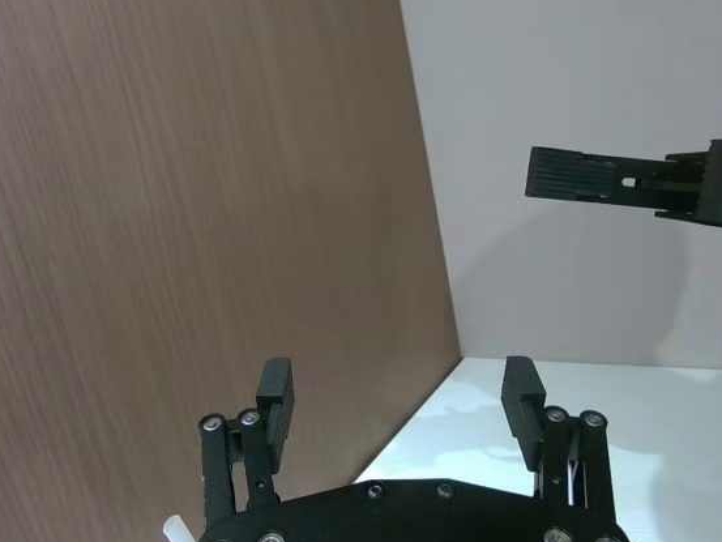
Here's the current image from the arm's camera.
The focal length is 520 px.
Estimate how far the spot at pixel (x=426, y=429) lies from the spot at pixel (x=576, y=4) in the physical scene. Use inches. 21.9 in
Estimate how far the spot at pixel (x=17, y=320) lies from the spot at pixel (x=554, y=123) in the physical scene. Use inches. 24.3 in
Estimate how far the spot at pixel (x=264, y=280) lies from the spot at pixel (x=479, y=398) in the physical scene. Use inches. 15.1 in
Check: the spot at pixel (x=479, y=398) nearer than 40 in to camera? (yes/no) yes
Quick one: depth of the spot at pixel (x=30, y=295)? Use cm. 32.4 cm
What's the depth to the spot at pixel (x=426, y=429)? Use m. 0.665 m
